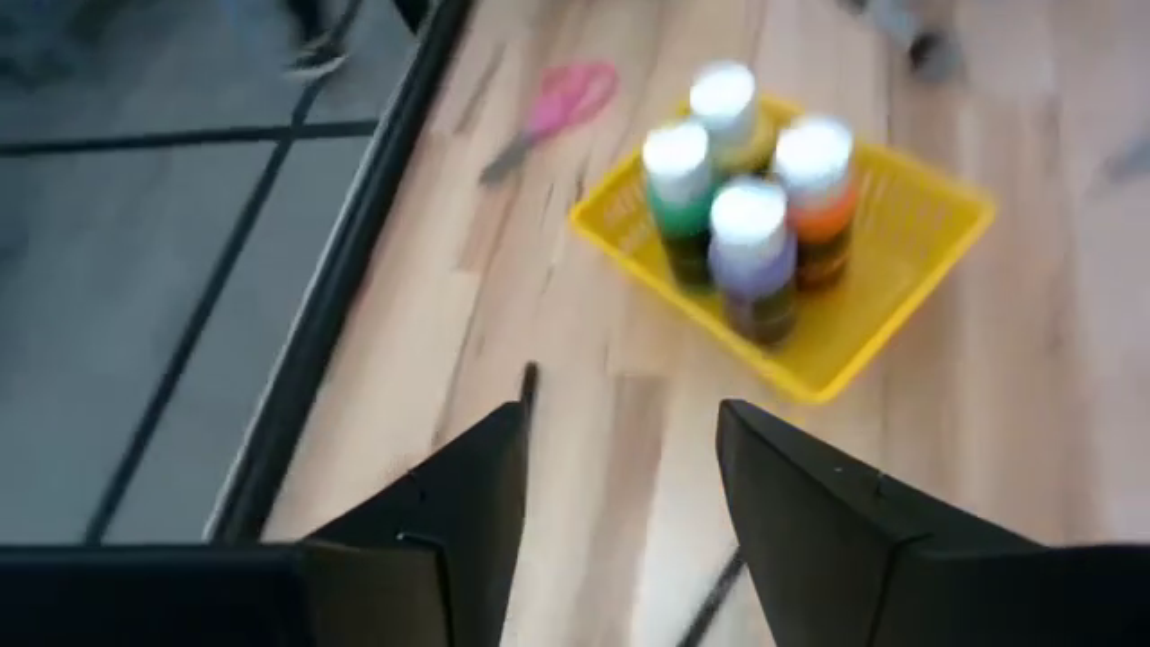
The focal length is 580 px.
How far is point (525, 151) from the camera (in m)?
0.405
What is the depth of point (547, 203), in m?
0.379
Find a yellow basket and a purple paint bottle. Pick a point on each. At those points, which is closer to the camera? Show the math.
Yellow basket: pixel (924, 216), depth ~ 25.7 cm
Purple paint bottle: pixel (751, 239), depth ~ 20.9 cm
Comparison: 20.9 < 25.7
Closer to the camera: purple paint bottle
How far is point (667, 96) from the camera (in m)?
0.385
